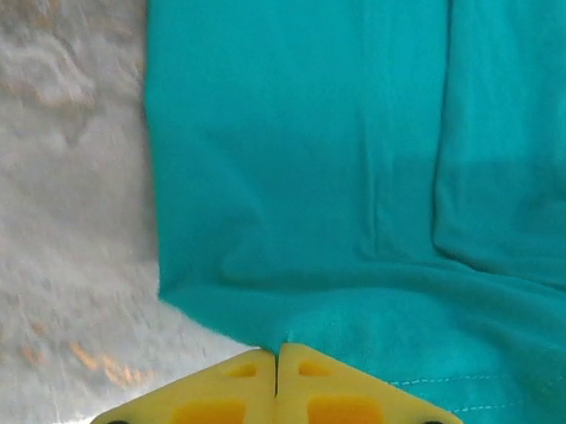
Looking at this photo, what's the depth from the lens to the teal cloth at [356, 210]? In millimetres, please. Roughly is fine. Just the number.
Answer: 206
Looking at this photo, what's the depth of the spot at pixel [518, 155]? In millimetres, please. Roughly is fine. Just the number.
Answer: 247
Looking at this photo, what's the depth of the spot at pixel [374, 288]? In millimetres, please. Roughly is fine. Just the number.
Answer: 196
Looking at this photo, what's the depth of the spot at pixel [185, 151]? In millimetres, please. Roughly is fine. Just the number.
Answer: 170
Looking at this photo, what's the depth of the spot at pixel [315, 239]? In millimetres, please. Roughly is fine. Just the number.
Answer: 196
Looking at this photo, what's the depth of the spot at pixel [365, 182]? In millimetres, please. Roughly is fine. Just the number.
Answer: 207
